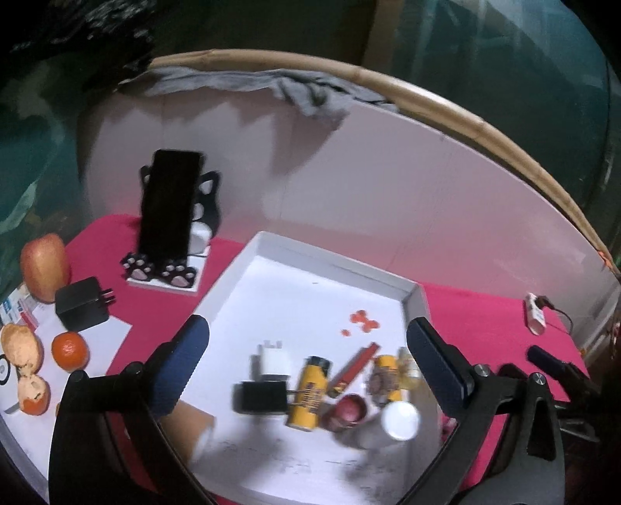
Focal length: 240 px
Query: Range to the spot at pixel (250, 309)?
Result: It's roughly 27.0 centimetres from the lens.
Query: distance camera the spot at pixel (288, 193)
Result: Close to 32.1 centimetres.
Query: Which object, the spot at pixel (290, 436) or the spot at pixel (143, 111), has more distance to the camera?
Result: The spot at pixel (143, 111) sits farther back.
